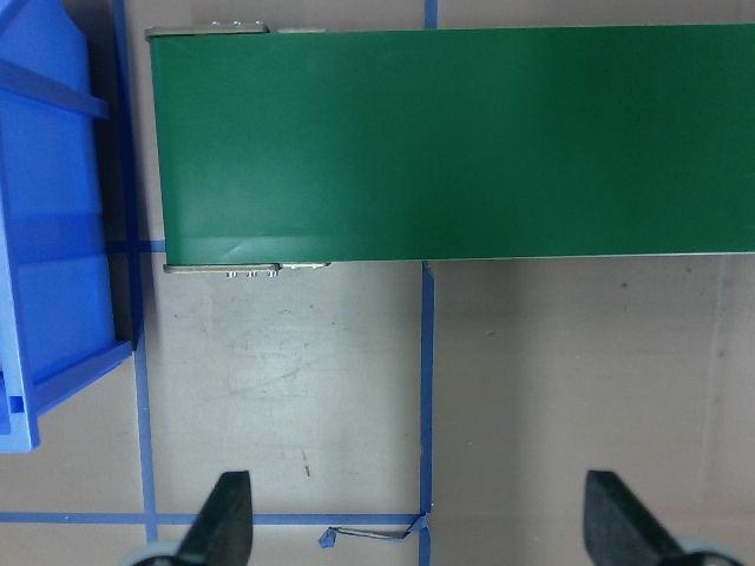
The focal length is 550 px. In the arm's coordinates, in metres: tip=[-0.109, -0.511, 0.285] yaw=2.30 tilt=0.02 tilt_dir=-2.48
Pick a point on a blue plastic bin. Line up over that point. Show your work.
Blue plastic bin: pixel (59, 344)
Where the gripper would land: (398, 321)
Offset right in the image: about -0.230 m
Offset up in the image: about 0.003 m
Image right, in the arm's axes = (cos(yaw), sin(yaw)) = (cos(2.30), sin(2.30)) = (-0.666, 0.746)
Image up, in the arm's axes = (-sin(yaw), cos(yaw)) = (-0.746, -0.666)
Move = offset right * image right + offset up * image up = -0.230 * (-0.666, 0.746) + 0.003 * (-0.746, -0.666) = (0.151, -0.174) m
New position = tip + move = (-0.109, -0.511) + (0.151, -0.174) = (0.042, -0.685) m
Length of the move = sqrt(0.151^2 + (-0.174)^2) = 0.230 m
Already lined up (within 0.02 m)? 0.230 >= 0.02, so no
